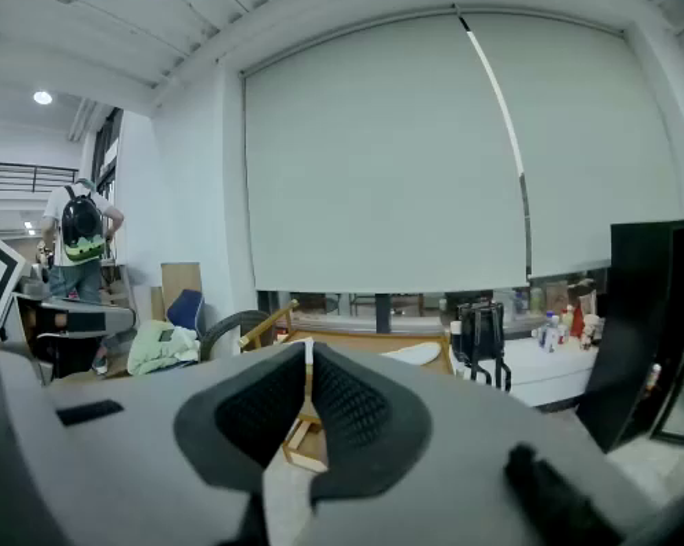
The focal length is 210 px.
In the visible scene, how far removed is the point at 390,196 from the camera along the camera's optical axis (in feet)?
3.706

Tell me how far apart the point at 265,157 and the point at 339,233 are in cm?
79.6

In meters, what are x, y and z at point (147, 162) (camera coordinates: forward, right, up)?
(1.456, -2.082, 1.155)

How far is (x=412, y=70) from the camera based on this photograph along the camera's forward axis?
0.927m

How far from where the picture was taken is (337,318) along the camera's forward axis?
1.735 metres

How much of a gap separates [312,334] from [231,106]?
5.698ft

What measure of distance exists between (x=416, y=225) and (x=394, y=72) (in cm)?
99.6

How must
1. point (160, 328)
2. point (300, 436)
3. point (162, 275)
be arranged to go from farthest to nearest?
point (162, 275) → point (160, 328) → point (300, 436)

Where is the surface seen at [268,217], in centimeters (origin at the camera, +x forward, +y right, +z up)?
(135.3, -51.1, 38.6)

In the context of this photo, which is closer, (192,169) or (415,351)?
(415,351)

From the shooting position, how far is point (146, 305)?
1.544m

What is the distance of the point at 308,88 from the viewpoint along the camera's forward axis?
1103mm

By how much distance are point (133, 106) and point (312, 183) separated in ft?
7.778

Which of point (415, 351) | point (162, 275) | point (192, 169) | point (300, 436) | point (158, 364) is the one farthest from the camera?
point (162, 275)

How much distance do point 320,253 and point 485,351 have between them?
1105 millimetres

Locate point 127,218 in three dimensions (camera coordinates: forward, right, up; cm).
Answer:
(172.1, -267.0, 60.2)

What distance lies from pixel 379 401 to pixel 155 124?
113.39 inches

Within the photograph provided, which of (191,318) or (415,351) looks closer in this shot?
(415,351)

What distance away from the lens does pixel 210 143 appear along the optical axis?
1.161 meters

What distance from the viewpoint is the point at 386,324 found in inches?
51.65

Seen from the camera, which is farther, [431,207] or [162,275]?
[162,275]

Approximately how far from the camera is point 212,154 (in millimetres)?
1170

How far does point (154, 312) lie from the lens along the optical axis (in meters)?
1.602
